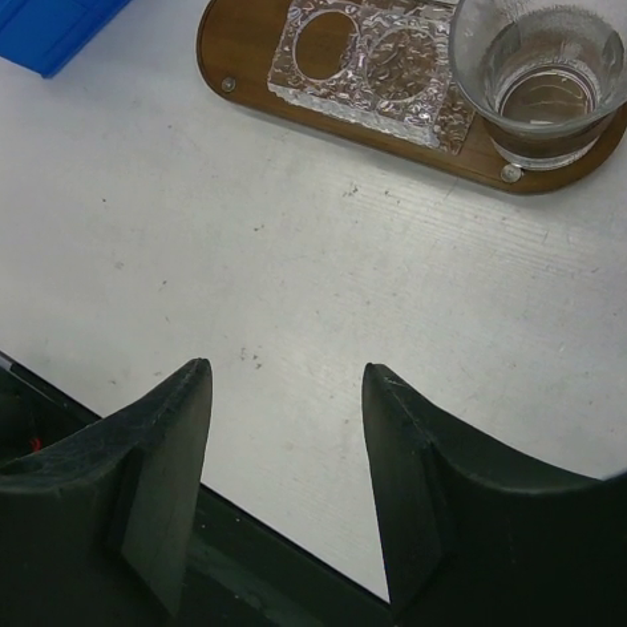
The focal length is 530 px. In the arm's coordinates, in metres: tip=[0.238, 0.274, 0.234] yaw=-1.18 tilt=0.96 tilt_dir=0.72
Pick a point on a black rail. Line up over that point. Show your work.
Black rail: at (245, 574)
Spot straight below the gripper: (430, 339)
Error right in the image: about -0.147 m
Error up in the image: about -0.194 m
Image right, in the arm's axes = (cos(yaw), sin(yaw)) = (cos(-1.18), sin(-1.18)) = (0.381, -0.925)
Image up, in the arm's axes = (-sin(yaw), cos(yaw)) = (0.925, 0.381)
Move = error right * image right + error up * image up = -0.147 * (0.381, -0.925) + (-0.194) * (0.925, 0.381) = (-0.235, 0.062) m
Goal = tip + move = (0.238, 0.274) + (-0.235, 0.062) = (0.003, 0.336) m
Distance to move = sqrt((-0.235)^2 + 0.062^2) = 0.243 m
Lined up to begin with (within 0.02 m)? 0.243 >= 0.02, so no
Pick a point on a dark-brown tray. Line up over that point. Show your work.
Dark-brown tray: at (258, 63)
Spot straight below the gripper: (430, 339)
Error right in the image: about -0.120 m
Error up in the image: about 0.203 m
Image right, in the arm's axes = (cos(yaw), sin(yaw)) = (cos(-1.18), sin(-1.18)) = (0.381, -0.925)
Image up, in the arm's axes = (-sin(yaw), cos(yaw)) = (0.925, 0.381)
Move = error right * image right + error up * image up = -0.120 * (0.381, -0.925) + 0.203 * (0.925, 0.381) = (0.142, 0.188) m
Goal = tip + move = (0.238, 0.274) + (0.142, 0.188) = (0.380, 0.462) m
Distance to move = sqrt(0.142^2 + 0.188^2) = 0.236 m
Lined up to begin with (within 0.02 m)? 0.236 >= 0.02, so no
